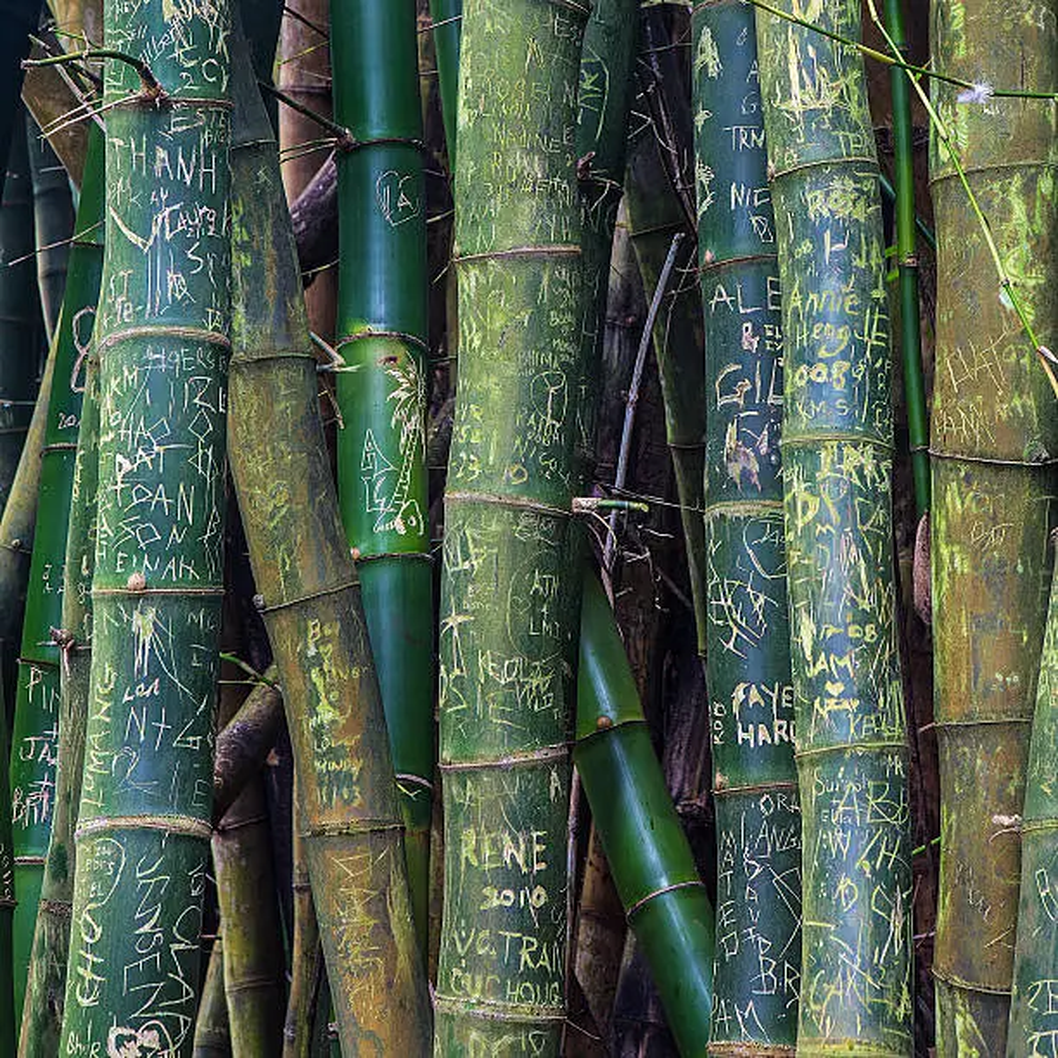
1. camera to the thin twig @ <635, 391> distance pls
The camera is separated from the thin twig @ <635, 391> by 9.4 ft.
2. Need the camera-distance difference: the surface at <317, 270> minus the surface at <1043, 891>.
The depth of the surface at <317, 270> exceeds that of the surface at <1043, 891> by 3.4 ft.
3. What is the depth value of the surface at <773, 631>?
The z-distance from the camera to the surface at <773, 631> is 7.6 ft.
